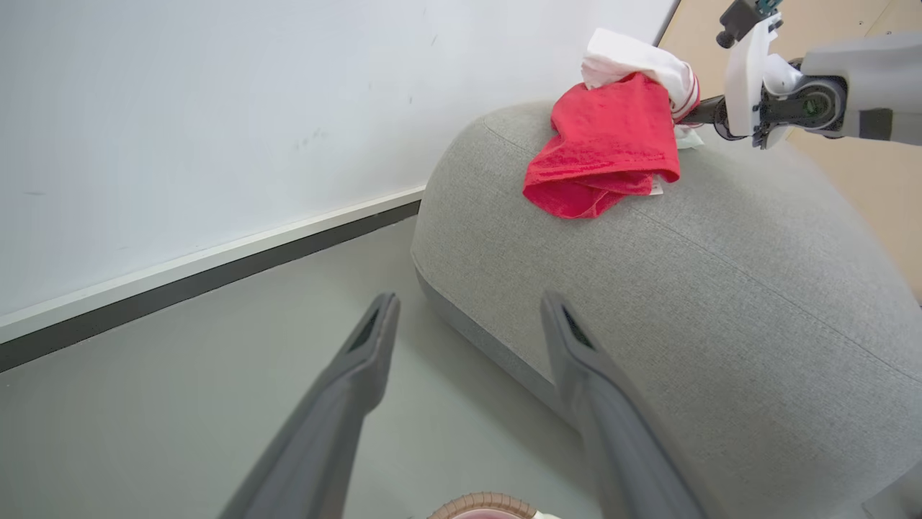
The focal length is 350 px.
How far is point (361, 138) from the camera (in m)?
0.570
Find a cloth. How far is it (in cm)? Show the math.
Location: (596, 164)
Edges: (531, 161), (673, 134)
Size in pixels = √((673 − 531)² + (161 − 134)²) = 145 px
Physical size ≈ 13.1 cm
Depth = focal length × physical size ÷ size in pixels = 350 × 13.1 ÷ 145 = 31.6 cm
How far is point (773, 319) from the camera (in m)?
0.282
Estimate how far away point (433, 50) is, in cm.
57.6
